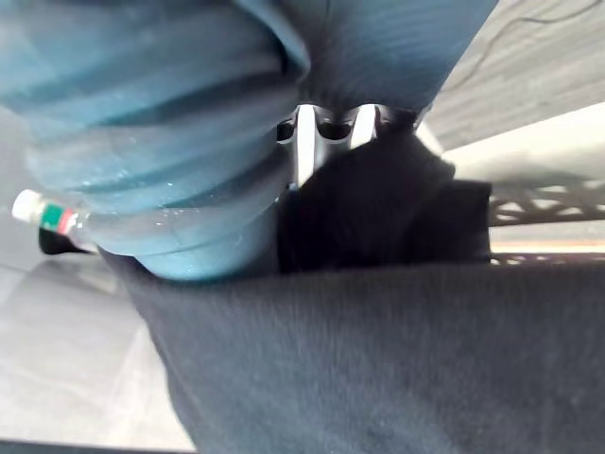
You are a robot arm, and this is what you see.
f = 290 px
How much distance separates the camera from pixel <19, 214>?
0.317 meters
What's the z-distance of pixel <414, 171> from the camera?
0.087 meters
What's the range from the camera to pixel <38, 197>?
0.328 meters
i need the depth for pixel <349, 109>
0.081 meters
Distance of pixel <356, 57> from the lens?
0.064 meters
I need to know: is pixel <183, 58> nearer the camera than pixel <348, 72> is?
yes
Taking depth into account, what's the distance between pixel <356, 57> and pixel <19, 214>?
0.410 meters
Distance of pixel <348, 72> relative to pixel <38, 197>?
0.404 meters
